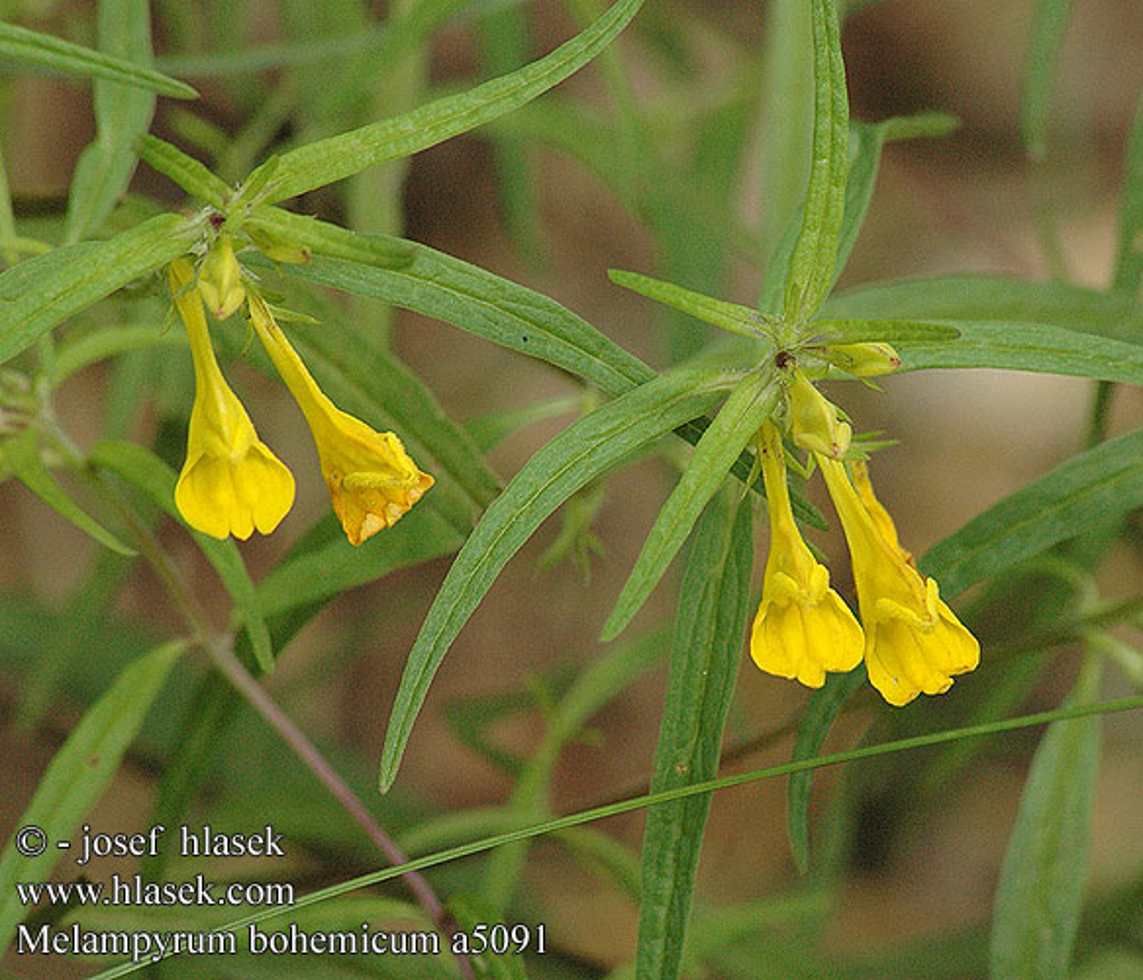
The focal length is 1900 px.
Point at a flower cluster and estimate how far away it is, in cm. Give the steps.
Position in the image: (877, 557)
Edges: (791, 369), (893, 702)
Size in the image = √((893 − 791)² + (702 − 369)²) = 348 px
True size ≈ 2.1 cm
Distance = focal length × true size ÷ size in the image = 1900 × 2.1 ÷ 348 = 11.5 cm
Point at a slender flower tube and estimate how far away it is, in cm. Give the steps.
Position in the image: (222, 441)
Edges: (177, 259), (246, 538)
Size in the image = √((246 − 177)² + (538 − 259)²) = 287 px
True size ≈ 1.7 cm
Distance = focal length × true size ÷ size in the image = 1900 × 1.7 ÷ 287 = 11.3 cm
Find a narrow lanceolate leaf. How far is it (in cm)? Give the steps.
Position in the image: (526, 518)
Edges: (381, 784), (679, 373)
Size in the image = √((679 − 381)² + (784 − 373)²) = 508 px
True size ≈ 3.0 cm
Distance = focal length × true size ÷ size in the image = 1900 × 3.0 ÷ 508 = 11.2 cm
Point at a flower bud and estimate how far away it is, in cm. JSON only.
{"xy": [816, 420], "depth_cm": 11.4}
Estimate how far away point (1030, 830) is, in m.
0.149
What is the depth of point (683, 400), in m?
0.118
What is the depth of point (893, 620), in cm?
11.6
